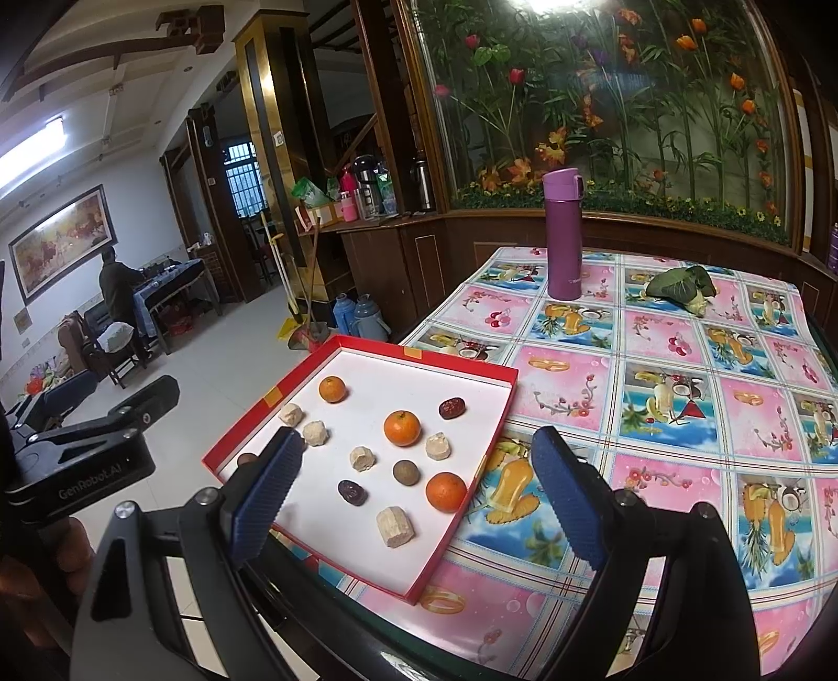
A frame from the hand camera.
Which side of the purple flask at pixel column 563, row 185, right or left, should a spoon go if it must sit between the purple flask and the brown round fruit at pixel column 333, row 388 in the picture?

Left

Suppose someone mistakenly exchanged the positions of the brown round fruit at pixel column 333, row 388 and the purple flask. Would the purple flask end up on the left or right of the brown round fruit at pixel column 333, row 388 from this camera's view?

Left

Sweeping a ruler's edge top-to-bottom across the picture, which object does it meet first, the purple flask or the orange fruit at pixel column 403, row 429?

The purple flask

